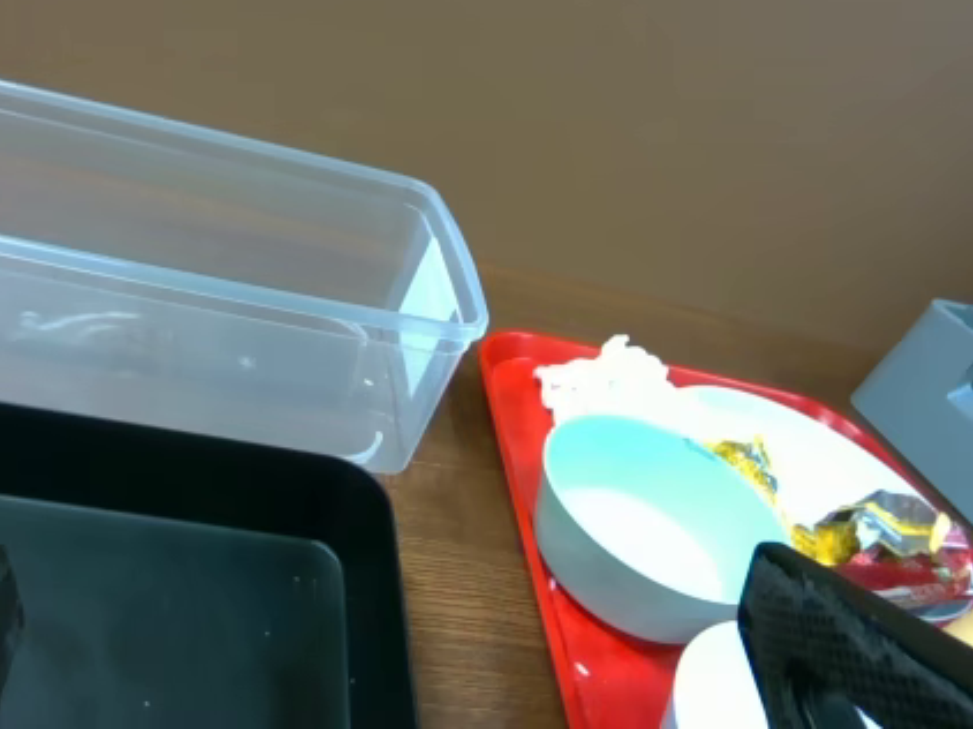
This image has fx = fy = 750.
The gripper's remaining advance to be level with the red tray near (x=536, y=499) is 207 millimeters.
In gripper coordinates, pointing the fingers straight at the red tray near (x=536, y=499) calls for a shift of 71 millimeters to the right and 160 millimeters down.
